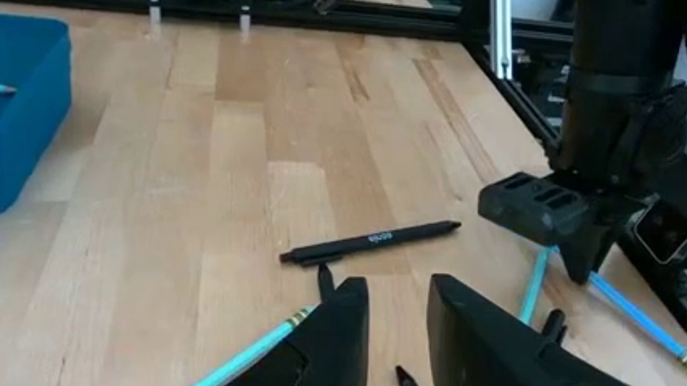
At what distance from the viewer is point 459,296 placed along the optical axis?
0.309 feet

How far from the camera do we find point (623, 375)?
0.317 meters

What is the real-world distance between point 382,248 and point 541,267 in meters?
0.119

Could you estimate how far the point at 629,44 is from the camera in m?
0.284

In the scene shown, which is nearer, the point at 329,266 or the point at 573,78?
the point at 573,78

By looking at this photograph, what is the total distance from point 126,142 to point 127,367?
0.719ft

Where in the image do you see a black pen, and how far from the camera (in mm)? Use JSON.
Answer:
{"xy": [374, 245], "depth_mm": 369}

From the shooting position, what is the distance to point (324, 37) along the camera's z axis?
0.678 meters

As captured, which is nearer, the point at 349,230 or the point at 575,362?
the point at 575,362

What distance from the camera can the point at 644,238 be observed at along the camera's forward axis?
15.86 inches

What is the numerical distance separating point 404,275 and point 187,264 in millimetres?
145

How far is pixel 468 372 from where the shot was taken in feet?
0.247

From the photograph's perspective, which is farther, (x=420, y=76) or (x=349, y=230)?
(x=420, y=76)

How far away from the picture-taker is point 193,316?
30.4cm

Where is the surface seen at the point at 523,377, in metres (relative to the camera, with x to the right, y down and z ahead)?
(0.022, 0.023, 0.063)

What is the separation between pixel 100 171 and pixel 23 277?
0.112 metres

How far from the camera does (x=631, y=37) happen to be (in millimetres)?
283

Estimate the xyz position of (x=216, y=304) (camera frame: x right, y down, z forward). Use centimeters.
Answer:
(-7.7, 6.8, 31.3)

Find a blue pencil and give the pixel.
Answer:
(255, 356)
